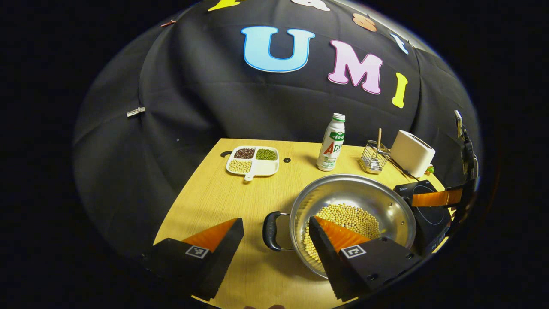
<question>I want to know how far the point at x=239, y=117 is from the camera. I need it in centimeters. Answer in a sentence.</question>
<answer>The camera sees the point at x=239, y=117 at a depth of 56.8cm.</answer>
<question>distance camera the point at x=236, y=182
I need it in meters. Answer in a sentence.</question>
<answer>The point at x=236, y=182 lies at roughly 0.355m from the camera.</answer>
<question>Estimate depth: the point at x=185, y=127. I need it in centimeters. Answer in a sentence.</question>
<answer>The point at x=185, y=127 appears at a camera distance of 52.6cm.</answer>
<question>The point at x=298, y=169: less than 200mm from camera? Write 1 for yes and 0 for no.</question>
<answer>0</answer>
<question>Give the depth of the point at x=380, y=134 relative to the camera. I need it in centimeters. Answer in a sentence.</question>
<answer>From where the picture was taken, the point at x=380, y=134 is about 42.7cm away.</answer>
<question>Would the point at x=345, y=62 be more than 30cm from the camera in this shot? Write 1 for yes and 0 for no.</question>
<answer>1</answer>
